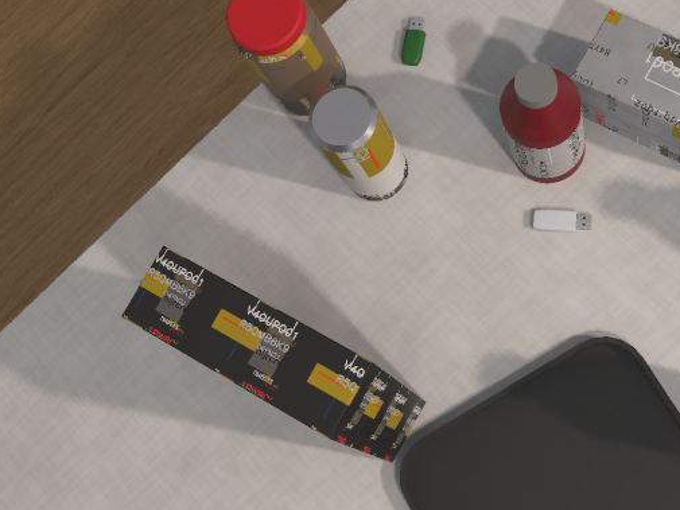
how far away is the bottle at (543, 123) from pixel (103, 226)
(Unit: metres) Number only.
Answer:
1.191
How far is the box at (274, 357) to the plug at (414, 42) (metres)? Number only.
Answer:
0.367
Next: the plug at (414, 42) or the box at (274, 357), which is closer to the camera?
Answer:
box
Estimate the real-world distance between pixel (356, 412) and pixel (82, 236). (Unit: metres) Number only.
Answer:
1.240
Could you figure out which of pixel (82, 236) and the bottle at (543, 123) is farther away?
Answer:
pixel (82, 236)
